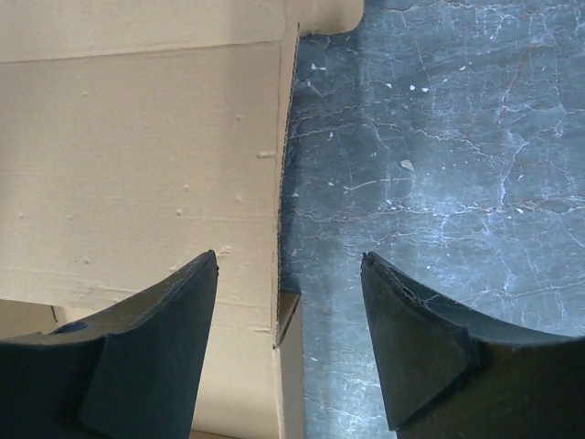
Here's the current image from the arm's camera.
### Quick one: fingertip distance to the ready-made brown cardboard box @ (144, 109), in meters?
0.158 m

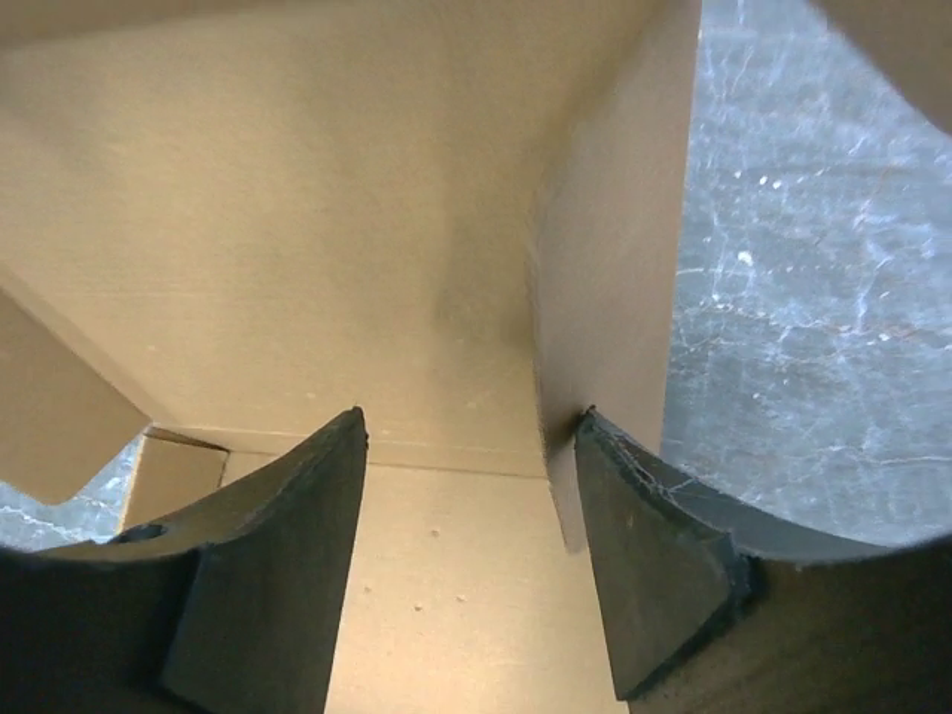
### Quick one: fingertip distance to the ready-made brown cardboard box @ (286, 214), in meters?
0.075 m

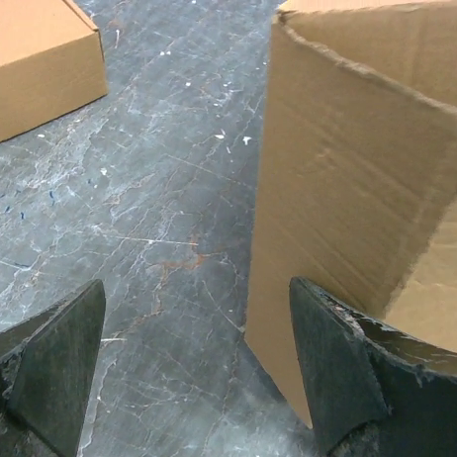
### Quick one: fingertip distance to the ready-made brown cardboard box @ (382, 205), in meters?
0.076 m

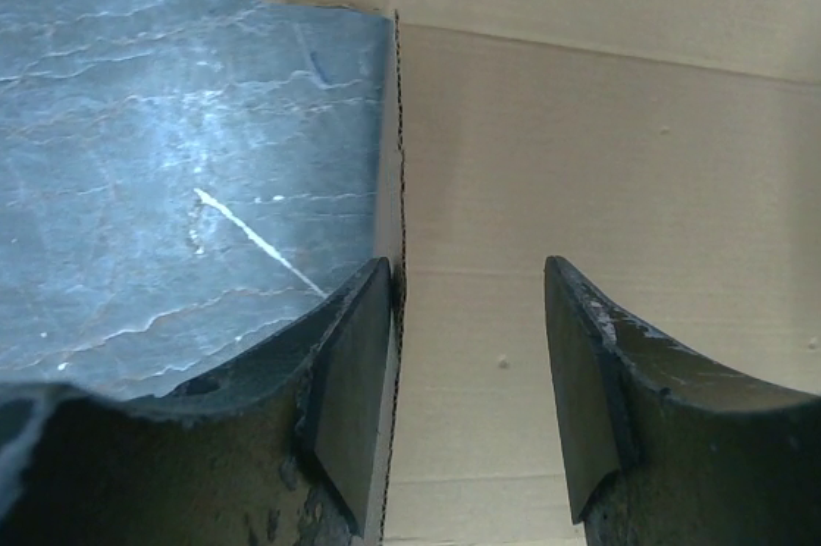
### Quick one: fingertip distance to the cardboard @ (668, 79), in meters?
0.125 m

